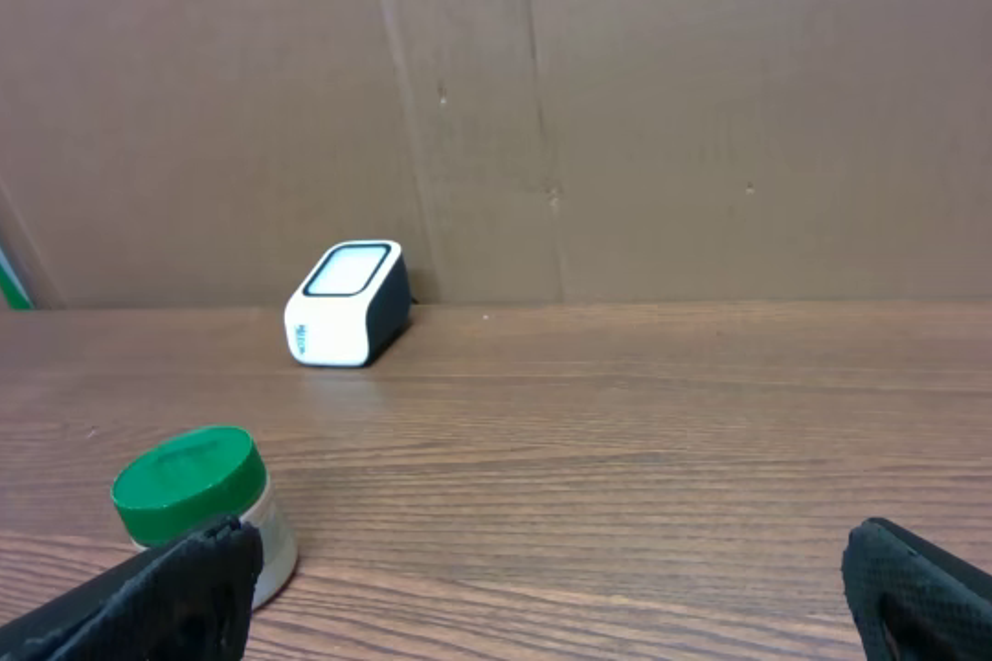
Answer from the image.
Looking at the image, how far left or right of the fingertips is the green-lidded jar? Use a full sentence.
The off-center distance of the green-lidded jar from the gripper centerline is 0.184 m to the left.
How far past the fingertips, in the pointing direction, is the green-lidded jar? Use a full sentence.
In the pointing direction, the distance still to close between the jaws and the green-lidded jar is 0.163 m.
